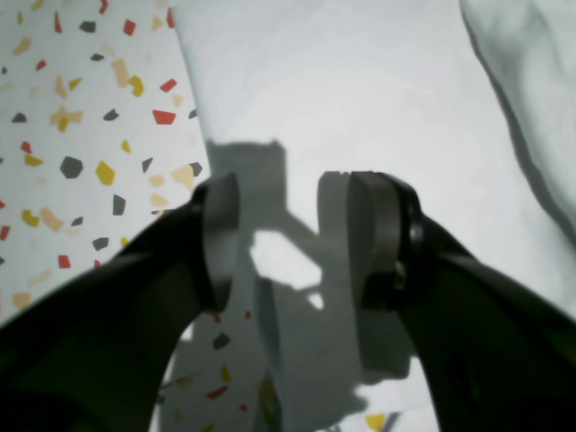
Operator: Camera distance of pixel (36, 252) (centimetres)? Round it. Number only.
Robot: 21
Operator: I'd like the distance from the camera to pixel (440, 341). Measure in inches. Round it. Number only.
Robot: 3
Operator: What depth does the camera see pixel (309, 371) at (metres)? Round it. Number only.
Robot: 0.17
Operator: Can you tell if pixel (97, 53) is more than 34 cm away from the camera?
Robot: nope
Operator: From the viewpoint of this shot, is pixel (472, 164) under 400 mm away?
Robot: yep
